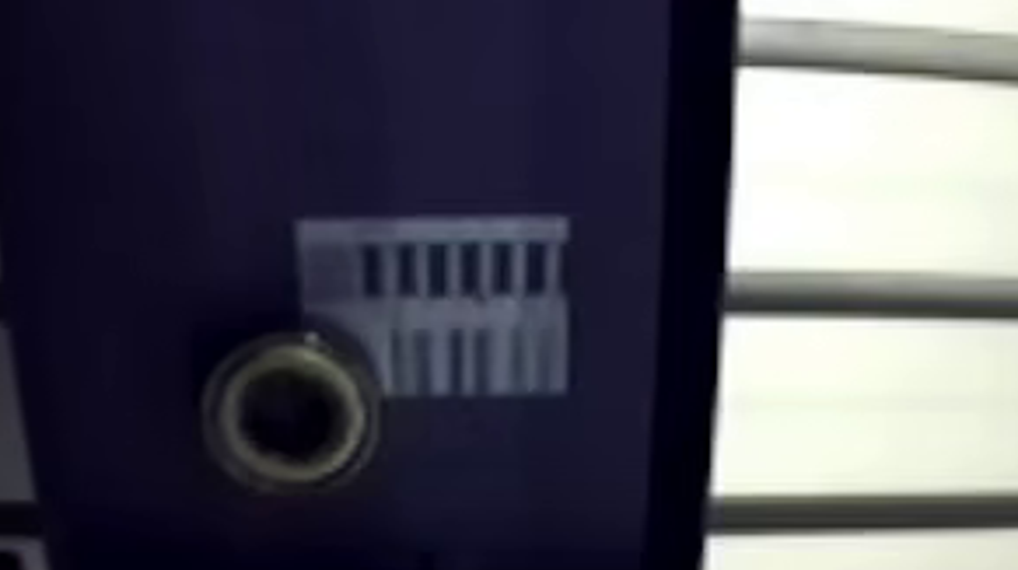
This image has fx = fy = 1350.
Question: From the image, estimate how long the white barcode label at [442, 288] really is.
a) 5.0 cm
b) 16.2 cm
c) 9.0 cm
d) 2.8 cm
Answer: a) 5.0 cm

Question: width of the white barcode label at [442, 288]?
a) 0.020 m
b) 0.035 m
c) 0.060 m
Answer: b) 0.035 m

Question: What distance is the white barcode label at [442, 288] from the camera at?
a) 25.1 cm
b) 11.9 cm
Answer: a) 25.1 cm

